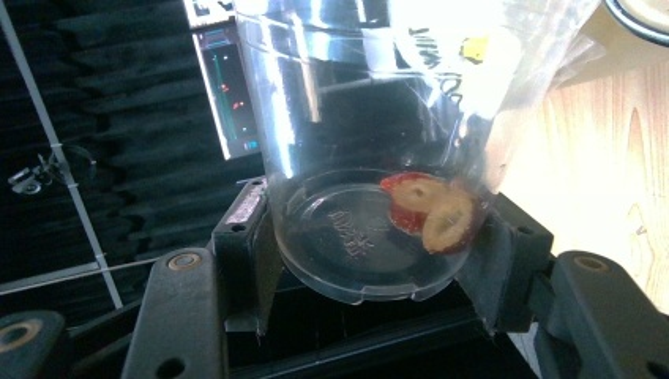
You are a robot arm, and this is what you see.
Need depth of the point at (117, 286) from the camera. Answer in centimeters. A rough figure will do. 202 cm
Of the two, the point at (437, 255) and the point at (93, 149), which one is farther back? The point at (93, 149)
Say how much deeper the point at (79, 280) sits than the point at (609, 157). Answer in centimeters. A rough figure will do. 171 cm
